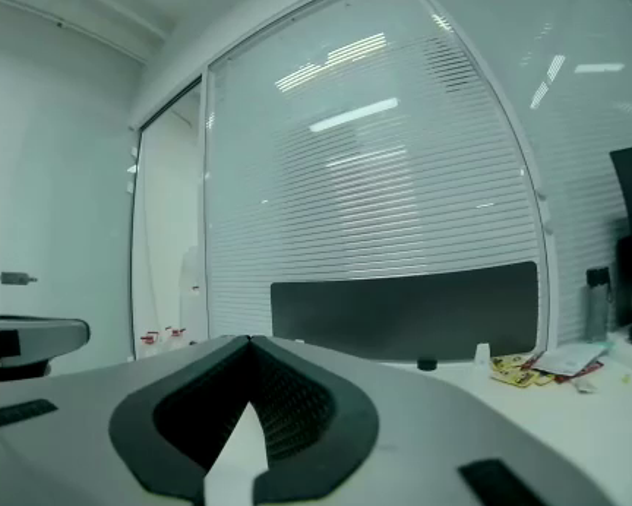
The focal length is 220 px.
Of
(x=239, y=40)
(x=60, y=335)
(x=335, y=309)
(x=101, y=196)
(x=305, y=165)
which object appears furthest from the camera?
(x=101, y=196)

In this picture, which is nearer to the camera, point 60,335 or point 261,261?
point 60,335

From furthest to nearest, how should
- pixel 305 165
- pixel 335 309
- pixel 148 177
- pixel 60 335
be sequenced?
pixel 148 177
pixel 305 165
pixel 335 309
pixel 60 335

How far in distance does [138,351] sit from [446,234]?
2.03 meters

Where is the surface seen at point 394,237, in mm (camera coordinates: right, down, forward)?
(235, -43, 675)

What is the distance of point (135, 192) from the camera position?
1.36 metres

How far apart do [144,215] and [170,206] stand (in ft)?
1.12

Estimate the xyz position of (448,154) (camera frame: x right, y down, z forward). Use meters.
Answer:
(0.413, -0.281, 0.617)

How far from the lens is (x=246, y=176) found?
2.890 ft

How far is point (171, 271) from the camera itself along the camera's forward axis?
191.9cm

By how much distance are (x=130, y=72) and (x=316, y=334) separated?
2.71m

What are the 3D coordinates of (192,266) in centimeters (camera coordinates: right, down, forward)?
(-125.0, 16.8, 203.2)

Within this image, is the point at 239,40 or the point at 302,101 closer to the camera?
the point at 302,101

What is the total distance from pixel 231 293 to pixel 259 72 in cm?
109.5

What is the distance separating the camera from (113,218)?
3.904ft

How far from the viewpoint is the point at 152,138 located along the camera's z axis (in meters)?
1.65

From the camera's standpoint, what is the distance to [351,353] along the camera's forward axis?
0.67 meters

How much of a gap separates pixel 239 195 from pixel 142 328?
1630 mm

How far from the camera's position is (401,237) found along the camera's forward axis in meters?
0.67

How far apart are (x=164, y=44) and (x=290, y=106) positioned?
1953mm

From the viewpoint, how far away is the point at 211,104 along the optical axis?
1.00m

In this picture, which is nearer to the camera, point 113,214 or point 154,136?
point 113,214

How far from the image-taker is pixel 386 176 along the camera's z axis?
0.68 metres
